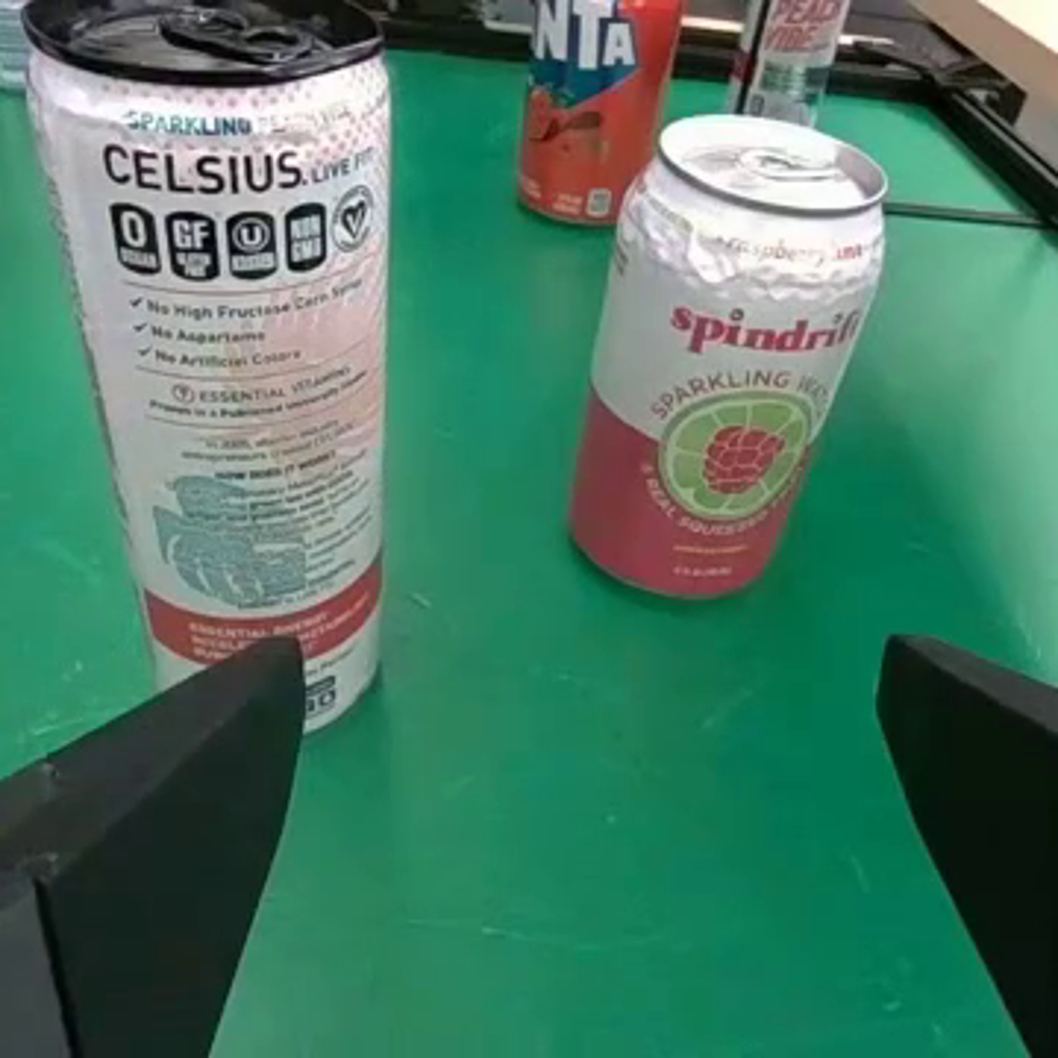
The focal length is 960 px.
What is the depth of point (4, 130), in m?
0.47
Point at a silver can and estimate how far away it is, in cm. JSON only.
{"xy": [213, 107], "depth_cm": 12.9}
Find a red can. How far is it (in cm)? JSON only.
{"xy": [603, 104], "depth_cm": 43.4}
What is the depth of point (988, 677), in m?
0.09
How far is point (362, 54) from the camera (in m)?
0.14
